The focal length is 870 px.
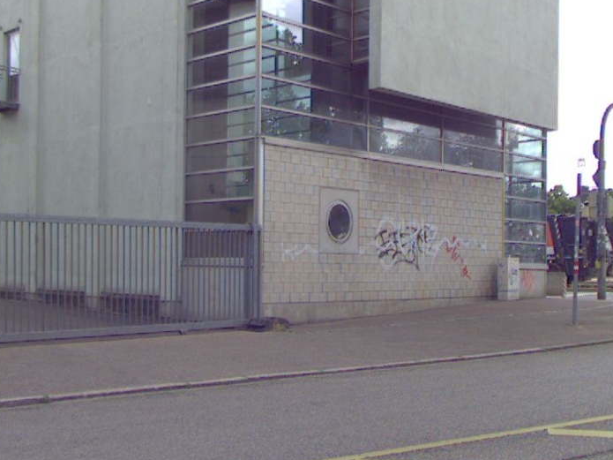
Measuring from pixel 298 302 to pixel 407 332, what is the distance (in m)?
3.61

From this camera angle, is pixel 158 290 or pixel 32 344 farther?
pixel 158 290

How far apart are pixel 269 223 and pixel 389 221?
4060 mm

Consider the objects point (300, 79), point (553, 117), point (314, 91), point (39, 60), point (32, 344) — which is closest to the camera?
point (32, 344)

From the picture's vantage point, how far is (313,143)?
1880 centimetres

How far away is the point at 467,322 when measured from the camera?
1695 centimetres

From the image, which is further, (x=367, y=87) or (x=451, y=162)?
(x=451, y=162)

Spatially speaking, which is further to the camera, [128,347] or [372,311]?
[372,311]

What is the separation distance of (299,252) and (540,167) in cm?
1083

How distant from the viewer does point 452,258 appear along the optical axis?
22.9 meters

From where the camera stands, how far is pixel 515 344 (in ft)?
46.6

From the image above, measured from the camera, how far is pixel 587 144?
88.4 feet

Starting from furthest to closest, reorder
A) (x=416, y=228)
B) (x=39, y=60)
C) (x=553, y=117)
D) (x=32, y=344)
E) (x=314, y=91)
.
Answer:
(x=553, y=117) > (x=39, y=60) > (x=416, y=228) > (x=314, y=91) > (x=32, y=344)

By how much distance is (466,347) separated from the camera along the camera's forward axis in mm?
13705

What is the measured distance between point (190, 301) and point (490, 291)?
364 inches

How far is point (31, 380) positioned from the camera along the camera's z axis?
993 cm

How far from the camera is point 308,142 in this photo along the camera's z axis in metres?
18.7

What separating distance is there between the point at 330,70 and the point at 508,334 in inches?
314

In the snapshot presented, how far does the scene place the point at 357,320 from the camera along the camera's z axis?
17.4 meters

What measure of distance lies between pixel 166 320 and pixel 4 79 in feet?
40.3

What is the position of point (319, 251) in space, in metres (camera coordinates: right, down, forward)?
(0.28, 0.44, 19.01)

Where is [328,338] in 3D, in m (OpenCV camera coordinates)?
(0.36, 1.72, 14.36)

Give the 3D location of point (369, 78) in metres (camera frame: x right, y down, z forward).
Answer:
(1.33, -3.12, 18.80)
